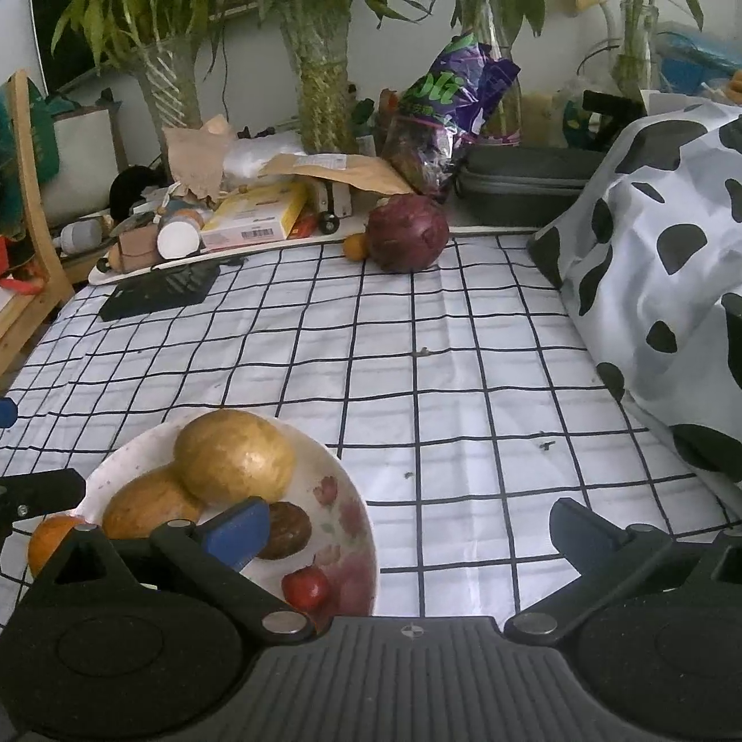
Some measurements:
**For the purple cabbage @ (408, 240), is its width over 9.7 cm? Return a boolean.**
False

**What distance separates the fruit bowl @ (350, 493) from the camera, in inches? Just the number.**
8.1

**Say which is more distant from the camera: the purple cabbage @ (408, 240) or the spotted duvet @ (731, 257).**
purple cabbage

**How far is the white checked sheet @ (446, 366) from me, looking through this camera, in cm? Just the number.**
30.1

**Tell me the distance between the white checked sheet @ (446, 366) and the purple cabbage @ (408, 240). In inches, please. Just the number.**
5.0

